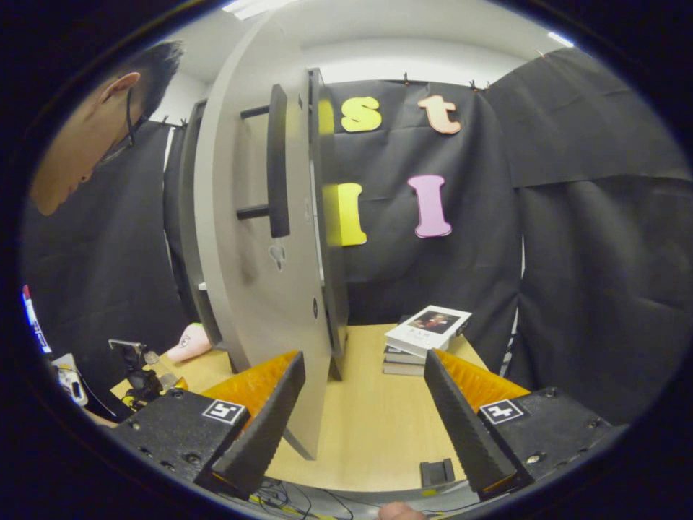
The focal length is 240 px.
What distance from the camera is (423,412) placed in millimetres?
348

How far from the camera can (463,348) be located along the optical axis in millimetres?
530

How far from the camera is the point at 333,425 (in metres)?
0.345

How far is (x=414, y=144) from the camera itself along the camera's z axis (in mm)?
689

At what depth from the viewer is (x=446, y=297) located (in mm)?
714

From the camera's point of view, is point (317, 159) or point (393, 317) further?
point (393, 317)

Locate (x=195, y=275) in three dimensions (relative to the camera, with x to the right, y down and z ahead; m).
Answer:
(-0.247, 0.026, 0.317)

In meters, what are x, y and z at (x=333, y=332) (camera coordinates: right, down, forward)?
(-0.027, 0.166, 0.446)

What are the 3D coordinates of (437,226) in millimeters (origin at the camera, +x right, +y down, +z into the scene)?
(291, -124, 692)

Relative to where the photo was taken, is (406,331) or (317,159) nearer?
(317,159)

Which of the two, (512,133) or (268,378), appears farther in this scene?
(512,133)

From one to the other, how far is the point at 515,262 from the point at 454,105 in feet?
2.405

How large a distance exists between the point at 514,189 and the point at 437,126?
38.1 cm

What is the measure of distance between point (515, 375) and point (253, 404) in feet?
3.432

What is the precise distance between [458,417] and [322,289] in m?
0.378

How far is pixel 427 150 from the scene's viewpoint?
684mm

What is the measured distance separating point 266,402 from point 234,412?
0.073ft

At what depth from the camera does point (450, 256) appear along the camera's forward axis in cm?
69.7

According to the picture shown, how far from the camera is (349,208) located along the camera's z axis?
0.725 meters

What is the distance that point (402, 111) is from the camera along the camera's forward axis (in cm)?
68.8

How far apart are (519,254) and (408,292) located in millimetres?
436

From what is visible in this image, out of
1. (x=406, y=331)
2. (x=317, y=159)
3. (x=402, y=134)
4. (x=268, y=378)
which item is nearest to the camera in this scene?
(x=268, y=378)

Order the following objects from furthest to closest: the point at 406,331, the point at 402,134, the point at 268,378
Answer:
the point at 402,134, the point at 406,331, the point at 268,378
